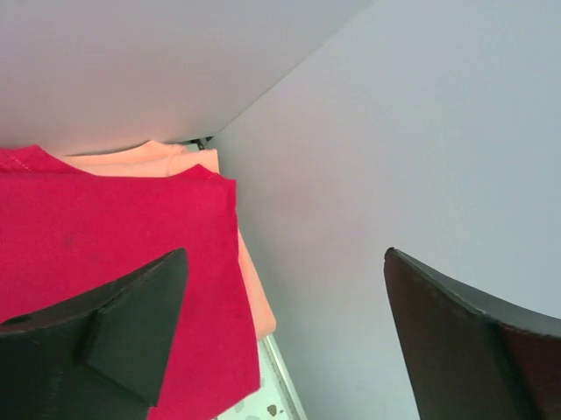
For alignment with the red cloth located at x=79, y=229, would you move the gripper left or right?
=> Going by the photo, left.
